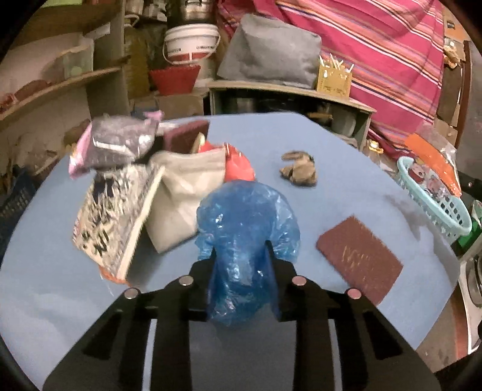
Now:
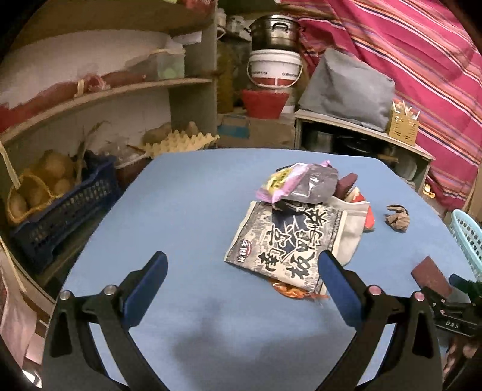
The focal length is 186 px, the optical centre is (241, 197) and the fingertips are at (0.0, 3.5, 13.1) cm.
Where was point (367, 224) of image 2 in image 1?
[238, 181]
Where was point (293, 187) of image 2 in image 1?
[84, 151]
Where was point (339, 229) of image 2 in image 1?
[149, 191]
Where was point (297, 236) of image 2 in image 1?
[104, 206]
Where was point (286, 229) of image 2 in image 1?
[99, 200]
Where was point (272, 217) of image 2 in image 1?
[93, 189]
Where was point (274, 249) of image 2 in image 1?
[90, 225]
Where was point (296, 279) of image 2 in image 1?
[97, 257]
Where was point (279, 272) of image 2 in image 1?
[89, 249]
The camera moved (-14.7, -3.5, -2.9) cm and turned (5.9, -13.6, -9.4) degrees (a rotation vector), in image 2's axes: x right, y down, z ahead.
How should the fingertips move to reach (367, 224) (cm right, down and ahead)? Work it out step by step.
Same point in image 1: (238, 181)
Lens distortion: too large to triangulate
Depth ≈ 24.1 cm
Right of the camera ≈ 19.8 cm
Down from the camera ≈ 4.2 cm
From the fingertips = (right, down, depth) - fingertips = (19.8, 4.2, 24.1) - (0.0, 3.5, 13.1) = (19.8, 0.7, 11.0) cm
If I closed now, would that point be between the fingertips? no
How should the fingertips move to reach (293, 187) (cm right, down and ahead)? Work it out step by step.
Same point in image 1: (84, 151)
Lens distortion: too large to triangulate
Depth ≈ 17.5 cm
Right of the camera = (x - centre x) · depth / focal length = (293 - 241) · 17.5 / 186 = 4.9 cm
Down from the camera = (y - centre y) · depth / focal length = (187 - 197) · 17.5 / 186 = -0.9 cm
From the fingertips = (right, down, depth) - fingertips = (4.9, -0.9, 17.5) - (0.0, 3.5, 13.1) = (4.9, -4.4, 4.4) cm
If I closed now, would that point be between the fingertips? no
